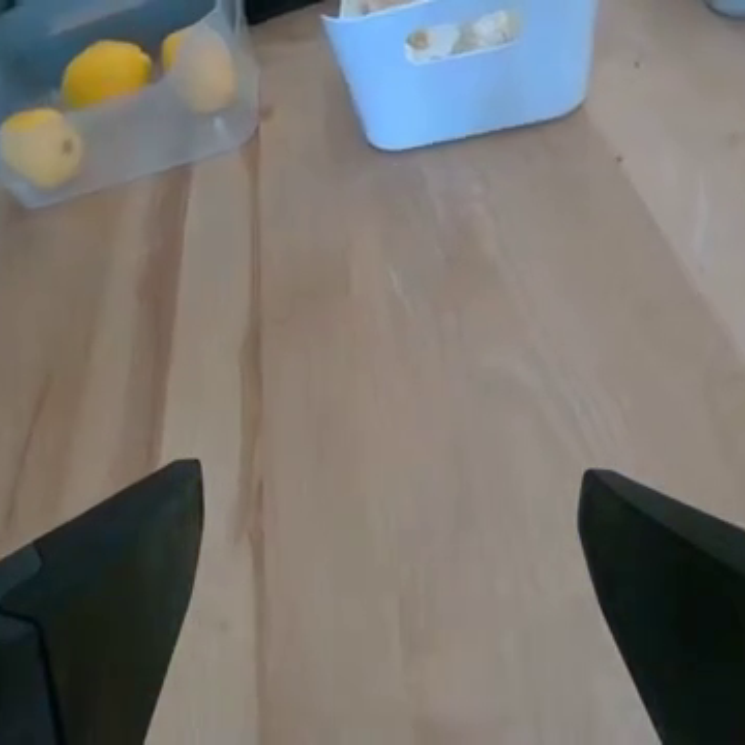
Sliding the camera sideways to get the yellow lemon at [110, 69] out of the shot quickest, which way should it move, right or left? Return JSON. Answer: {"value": "right"}
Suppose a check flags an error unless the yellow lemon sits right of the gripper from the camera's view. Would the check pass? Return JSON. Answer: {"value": "no"}
